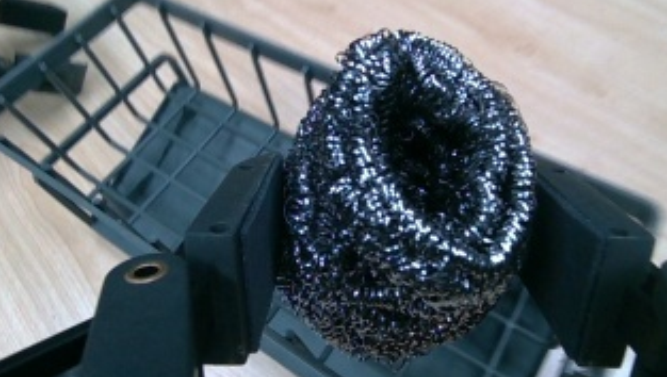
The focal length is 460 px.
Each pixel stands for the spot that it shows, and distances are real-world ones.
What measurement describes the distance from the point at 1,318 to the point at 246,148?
15.3cm

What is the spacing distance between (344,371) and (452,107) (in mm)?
145

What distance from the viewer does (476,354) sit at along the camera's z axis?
18.6 centimetres

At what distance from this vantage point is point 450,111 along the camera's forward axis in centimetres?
8.7

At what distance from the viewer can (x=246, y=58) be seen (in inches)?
12.66

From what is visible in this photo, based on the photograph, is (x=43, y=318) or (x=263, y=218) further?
(x=43, y=318)

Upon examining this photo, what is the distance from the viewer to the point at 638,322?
0.223ft

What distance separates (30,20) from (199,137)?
0.19 metres

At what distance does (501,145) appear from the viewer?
8.2 centimetres

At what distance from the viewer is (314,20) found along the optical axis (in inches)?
13.23

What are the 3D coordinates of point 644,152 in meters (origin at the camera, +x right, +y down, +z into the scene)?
(0.178, -0.021, 0.254)

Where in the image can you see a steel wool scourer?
[410,188]

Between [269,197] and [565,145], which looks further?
[565,145]

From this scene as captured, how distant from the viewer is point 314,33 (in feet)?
1.08

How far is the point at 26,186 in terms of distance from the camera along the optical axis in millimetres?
288

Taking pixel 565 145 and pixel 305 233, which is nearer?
pixel 305 233

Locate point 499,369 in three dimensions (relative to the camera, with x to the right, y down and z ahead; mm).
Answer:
(66, 72, 182)
